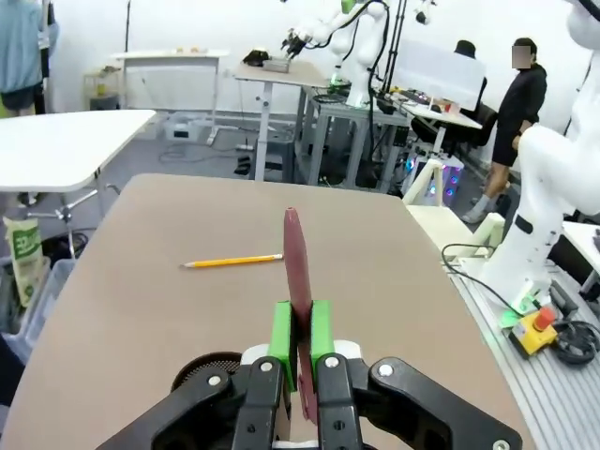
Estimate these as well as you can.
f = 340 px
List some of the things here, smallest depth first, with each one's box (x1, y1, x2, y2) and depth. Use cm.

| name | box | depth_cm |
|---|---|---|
| white table | [0, 110, 156, 255] | 73.3 |
| white table | [562, 221, 600, 292] | 86.9 |
| clear plastic bin | [0, 258, 50, 364] | 104.1 |
| green and white bag | [3, 218, 43, 308] | 120.2 |
| clear plastic bin | [25, 259, 77, 349] | 143.7 |
| white table | [401, 102, 482, 154] | 221.5 |
| white table | [234, 60, 328, 181] | 233.3 |
| black office chair | [443, 103, 498, 157] | 288.1 |
| white table | [112, 50, 229, 145] | 309.4 |
| clear plastic bin | [164, 112, 212, 142] | 331.5 |
| clear plastic bin | [135, 112, 168, 141] | 335.8 |

